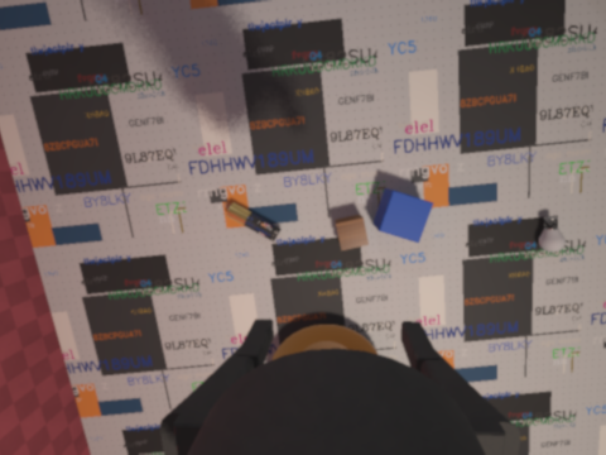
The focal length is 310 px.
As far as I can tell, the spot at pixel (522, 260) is 14.6 inches from the camera.
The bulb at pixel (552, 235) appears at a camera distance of 13.4 inches.
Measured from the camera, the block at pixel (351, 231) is 13.7 inches away.
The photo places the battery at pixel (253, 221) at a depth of 14.5 inches.
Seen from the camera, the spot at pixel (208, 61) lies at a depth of 14.0 inches.
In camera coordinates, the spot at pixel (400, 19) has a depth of 13.1 inches.
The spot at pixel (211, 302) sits 16.1 inches from the camera.
